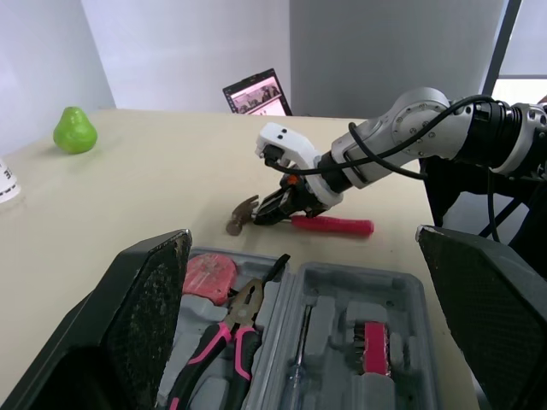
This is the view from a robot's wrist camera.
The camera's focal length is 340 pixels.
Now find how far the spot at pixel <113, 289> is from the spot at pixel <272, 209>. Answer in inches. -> Going straight from the spot at pixel <272, 209> to the spot at pixel <113, 289> covers 13.2 inches.
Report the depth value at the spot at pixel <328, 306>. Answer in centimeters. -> Looking through the camera, the spot at pixel <328, 306> is about 30.0 centimeters away.
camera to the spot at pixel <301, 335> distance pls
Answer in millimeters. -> The z-distance from the camera to the spot at pixel <301, 335> is 277 millimeters.
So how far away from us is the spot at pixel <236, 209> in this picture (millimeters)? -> The spot at pixel <236, 209> appears at a camera distance of 439 millimeters.
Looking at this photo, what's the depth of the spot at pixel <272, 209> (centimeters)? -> The distance between the lens and the spot at pixel <272, 209> is 39.8 centimeters.
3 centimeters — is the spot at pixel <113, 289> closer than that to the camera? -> No
